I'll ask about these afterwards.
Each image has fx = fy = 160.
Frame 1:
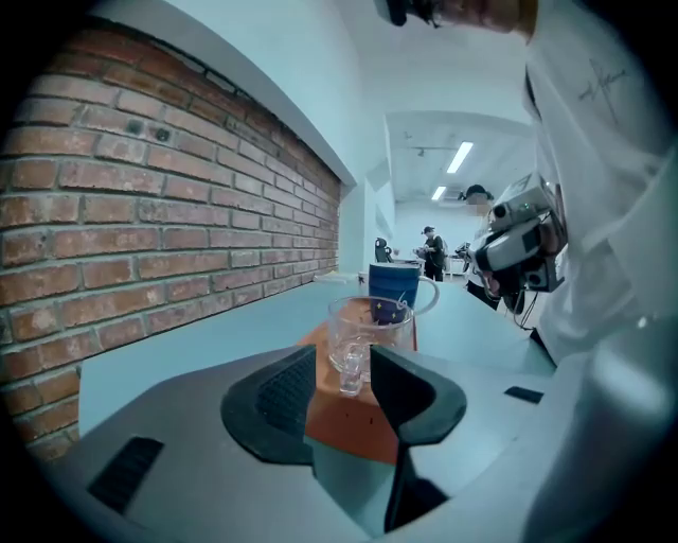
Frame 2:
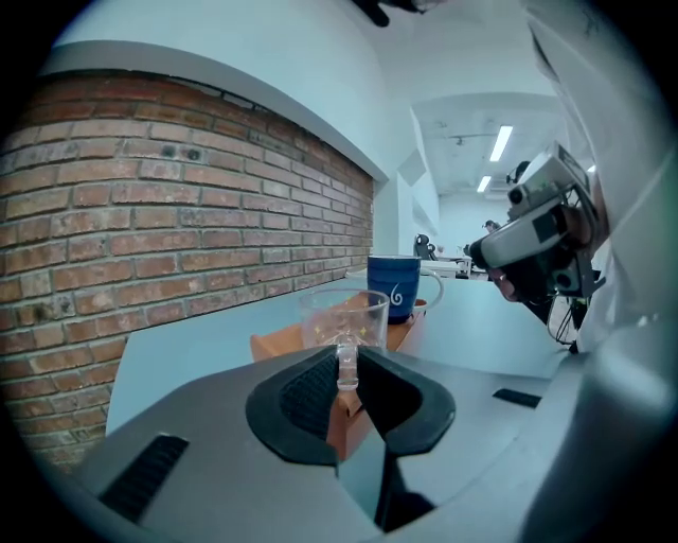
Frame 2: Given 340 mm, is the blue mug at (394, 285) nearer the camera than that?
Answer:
Yes
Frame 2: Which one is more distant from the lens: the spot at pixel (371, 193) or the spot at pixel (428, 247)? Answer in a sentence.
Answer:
Between the spot at pixel (371, 193) and the spot at pixel (428, 247), the one lying at greater depth is the spot at pixel (428, 247).
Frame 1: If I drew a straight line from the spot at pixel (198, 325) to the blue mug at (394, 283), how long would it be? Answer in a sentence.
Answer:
Measured in 3D, the distance from the spot at pixel (198, 325) to the blue mug at (394, 283) is 435 mm.
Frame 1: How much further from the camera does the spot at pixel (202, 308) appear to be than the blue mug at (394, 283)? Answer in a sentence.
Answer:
With the blue mug at (394, 283) set to zero depth, the spot at pixel (202, 308) sits at 121 mm.
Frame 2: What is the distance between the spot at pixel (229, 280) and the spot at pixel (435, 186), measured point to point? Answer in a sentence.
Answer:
Measured in 3D, the distance from the spot at pixel (229, 280) to the spot at pixel (435, 186) is 5193 mm.
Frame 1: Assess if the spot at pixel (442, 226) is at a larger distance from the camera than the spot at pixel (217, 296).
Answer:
Yes
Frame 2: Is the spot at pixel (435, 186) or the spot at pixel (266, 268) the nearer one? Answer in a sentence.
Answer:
Of the spot at pixel (435, 186) and the spot at pixel (266, 268), the camera is closer to the spot at pixel (266, 268).
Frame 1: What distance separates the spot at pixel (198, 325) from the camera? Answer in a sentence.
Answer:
The camera's distance to the spot at pixel (198, 325) comes out to 295 mm.
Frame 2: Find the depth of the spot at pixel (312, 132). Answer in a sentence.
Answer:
The distance between the lens and the spot at pixel (312, 132) is 527 mm.
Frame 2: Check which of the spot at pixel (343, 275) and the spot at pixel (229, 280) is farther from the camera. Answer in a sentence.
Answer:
When the spot at pixel (343, 275) and the spot at pixel (229, 280) are compared by camera distance, the farther is the spot at pixel (343, 275).
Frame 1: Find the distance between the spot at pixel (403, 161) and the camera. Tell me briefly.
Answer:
The spot at pixel (403, 161) sits 2976 mm from the camera.
